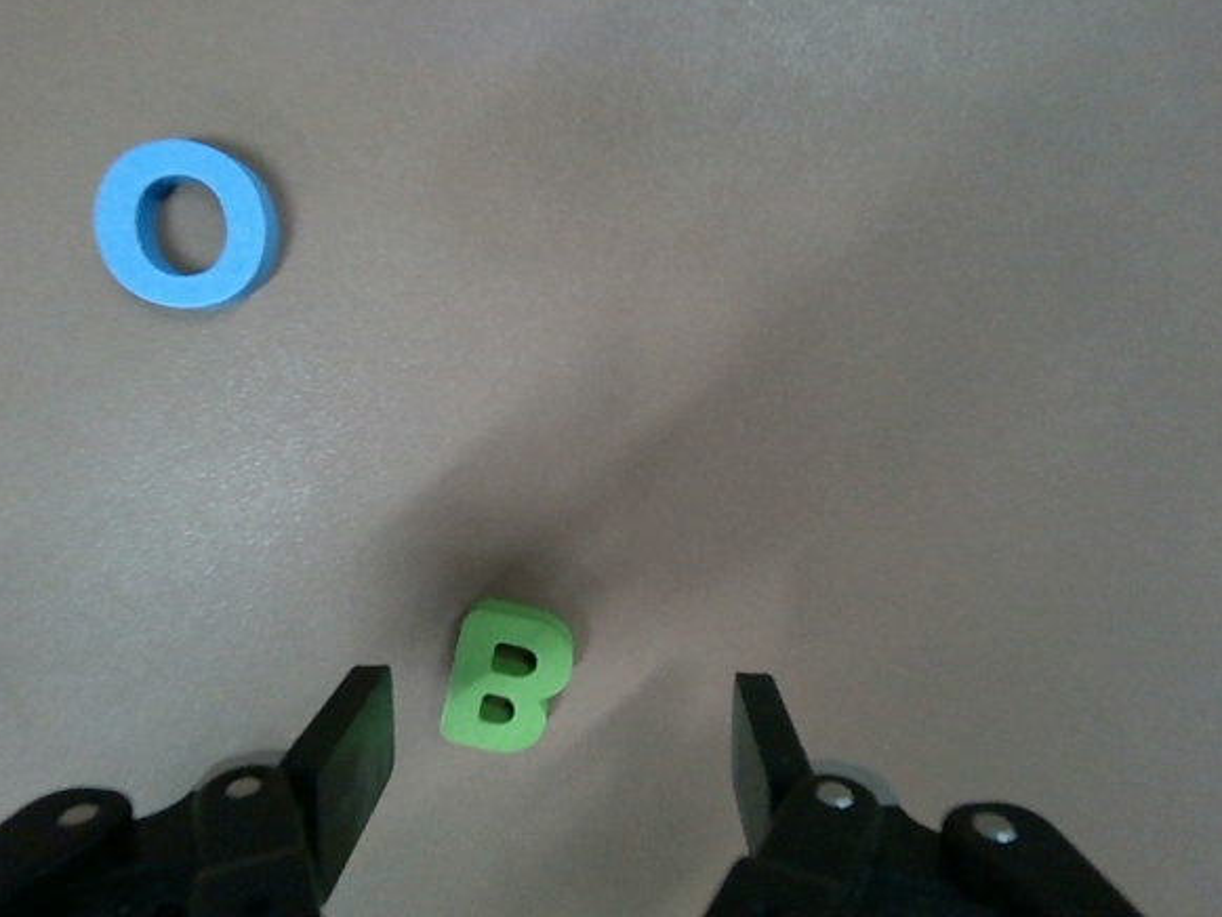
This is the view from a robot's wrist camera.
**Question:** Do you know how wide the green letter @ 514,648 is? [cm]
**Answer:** About 2.3 centimetres.

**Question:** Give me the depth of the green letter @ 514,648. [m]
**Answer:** About 0.178 metres.

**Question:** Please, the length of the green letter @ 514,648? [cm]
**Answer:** About 3.2 centimetres.

